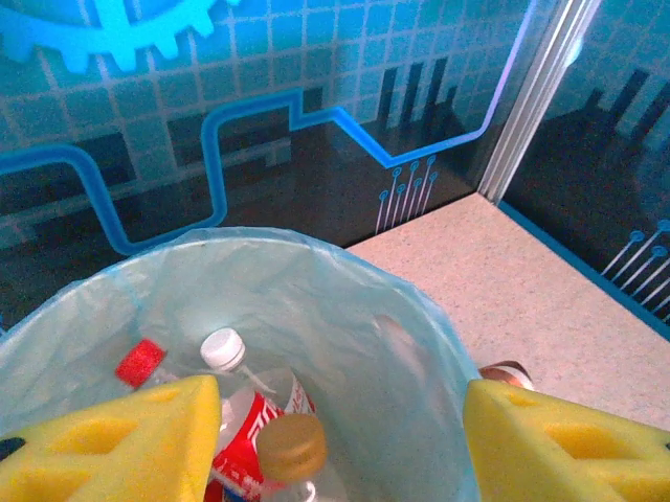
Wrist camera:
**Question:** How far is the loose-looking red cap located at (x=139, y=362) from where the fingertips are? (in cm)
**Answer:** 21.9

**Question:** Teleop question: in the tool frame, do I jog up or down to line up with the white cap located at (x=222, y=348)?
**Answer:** down

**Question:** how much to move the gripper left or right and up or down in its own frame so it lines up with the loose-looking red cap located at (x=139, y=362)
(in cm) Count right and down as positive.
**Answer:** -13.2, 11.3

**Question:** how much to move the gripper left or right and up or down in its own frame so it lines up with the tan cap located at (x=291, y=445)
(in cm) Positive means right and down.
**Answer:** -2.7, 12.6

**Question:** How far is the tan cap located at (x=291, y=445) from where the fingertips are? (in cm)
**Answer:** 15.3

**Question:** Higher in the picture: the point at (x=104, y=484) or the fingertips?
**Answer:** the fingertips

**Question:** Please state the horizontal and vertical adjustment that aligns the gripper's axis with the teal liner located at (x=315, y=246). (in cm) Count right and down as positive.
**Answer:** -1.7, 4.7

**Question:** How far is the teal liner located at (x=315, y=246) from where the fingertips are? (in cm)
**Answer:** 17.9

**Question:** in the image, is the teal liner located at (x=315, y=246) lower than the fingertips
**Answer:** no

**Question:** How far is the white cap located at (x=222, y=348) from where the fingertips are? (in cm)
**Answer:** 24.6

